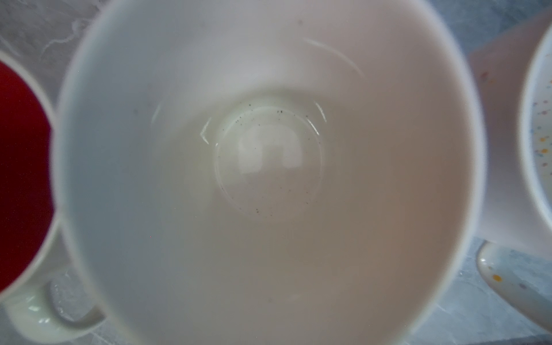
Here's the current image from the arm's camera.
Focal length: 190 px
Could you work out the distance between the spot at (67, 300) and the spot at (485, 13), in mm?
~401 millimetres
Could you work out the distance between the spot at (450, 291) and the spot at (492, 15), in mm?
~213 millimetres
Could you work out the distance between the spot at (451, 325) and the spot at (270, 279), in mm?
~180 millimetres
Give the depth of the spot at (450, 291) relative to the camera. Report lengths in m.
~0.157 metres
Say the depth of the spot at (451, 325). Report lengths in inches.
~6.2 inches
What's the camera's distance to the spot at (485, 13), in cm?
~15.9 centimetres
